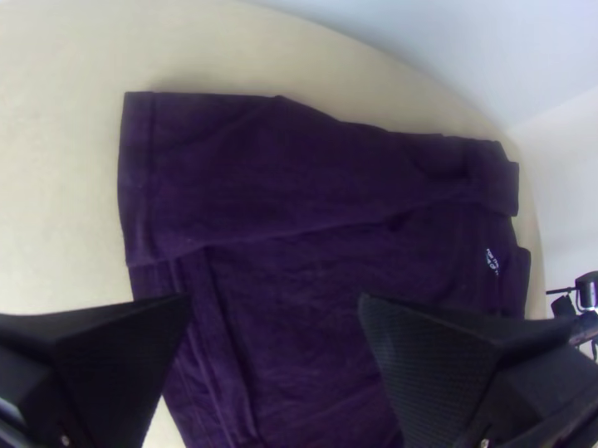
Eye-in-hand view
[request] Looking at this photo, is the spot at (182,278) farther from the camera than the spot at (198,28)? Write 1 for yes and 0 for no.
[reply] 0
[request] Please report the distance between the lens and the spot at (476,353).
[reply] 4.9 cm
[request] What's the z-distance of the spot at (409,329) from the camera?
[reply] 7.5 cm
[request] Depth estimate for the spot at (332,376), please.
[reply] 20.7 cm
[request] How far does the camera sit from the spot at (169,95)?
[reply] 17.5 cm
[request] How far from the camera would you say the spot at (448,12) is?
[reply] 32.3 cm
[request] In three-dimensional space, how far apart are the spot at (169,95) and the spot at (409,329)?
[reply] 20.1 cm
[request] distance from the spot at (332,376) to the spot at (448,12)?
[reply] 53.0 cm
